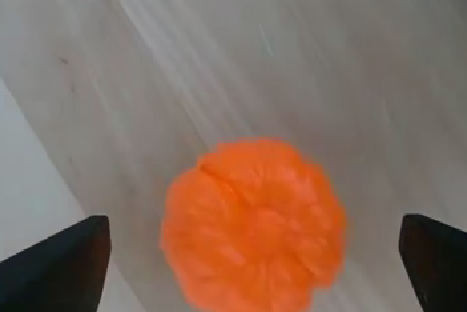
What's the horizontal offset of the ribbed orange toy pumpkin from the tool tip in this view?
2 millimetres to the left
